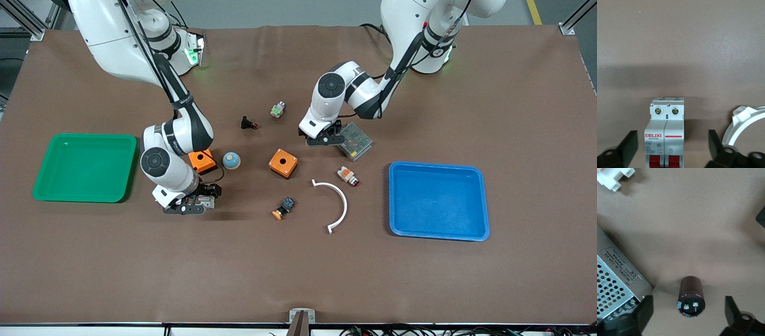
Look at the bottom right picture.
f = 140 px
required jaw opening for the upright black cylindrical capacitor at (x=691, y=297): 2.7 centimeters
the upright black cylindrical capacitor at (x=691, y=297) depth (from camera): 14.0 centimeters
